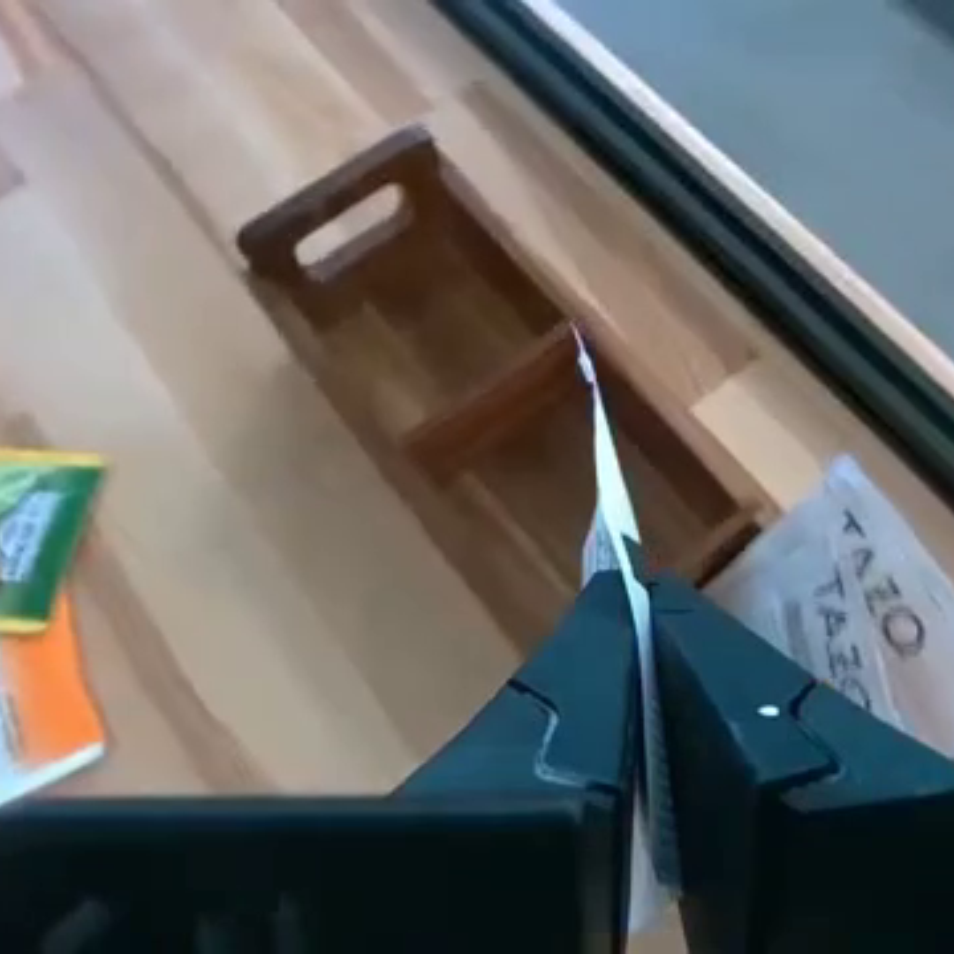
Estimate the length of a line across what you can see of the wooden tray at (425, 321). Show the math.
True size ≈ 7.6 cm
Edges: (388, 472), (585, 316)
Size in the image = sqrt((585 - 388)^2 + (472 - 316)^2) = 251 px
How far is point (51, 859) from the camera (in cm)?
3.3
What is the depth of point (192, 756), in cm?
26.4
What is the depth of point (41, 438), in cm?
30.7
